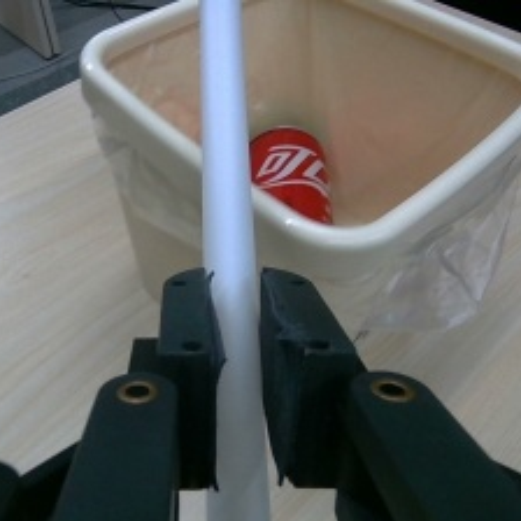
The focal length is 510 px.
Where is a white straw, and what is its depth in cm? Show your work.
Pixel: (231, 196)
Edge pixels: (210, 279), (259, 278)
Size in pixels = sqrt((259 - 210)^2 + (279 - 278)^2) = 49 px
Real size: about 1.0 cm
Distance = focal length * real size / size in pixels = 510 * 1.0 / 49 = 10.4 cm
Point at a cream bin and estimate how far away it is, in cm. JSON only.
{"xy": [450, 189], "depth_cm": 16.7}
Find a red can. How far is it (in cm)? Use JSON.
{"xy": [296, 175], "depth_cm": 29.2}
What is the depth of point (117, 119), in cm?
20.0
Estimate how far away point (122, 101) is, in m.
0.19
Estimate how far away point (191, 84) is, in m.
0.27
